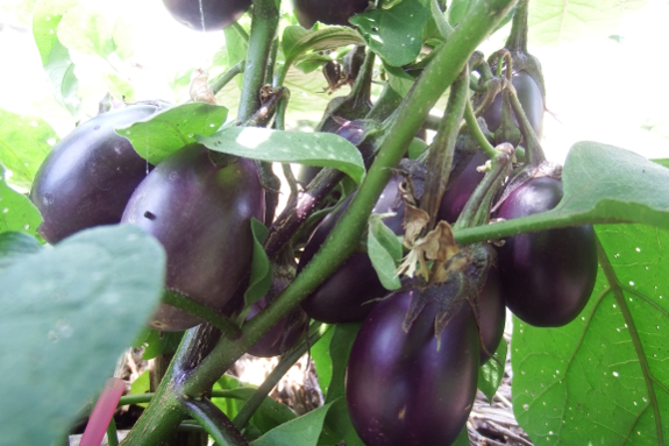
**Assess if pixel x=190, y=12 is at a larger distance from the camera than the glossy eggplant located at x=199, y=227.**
yes

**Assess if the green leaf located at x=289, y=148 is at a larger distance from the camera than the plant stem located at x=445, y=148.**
no

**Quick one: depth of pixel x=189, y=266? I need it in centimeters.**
It's about 43.8 cm away.

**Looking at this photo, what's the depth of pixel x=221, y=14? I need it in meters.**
About 0.551 m from the camera.

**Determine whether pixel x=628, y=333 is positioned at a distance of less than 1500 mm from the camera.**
yes

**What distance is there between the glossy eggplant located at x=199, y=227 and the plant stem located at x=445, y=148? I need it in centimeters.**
15.5 cm

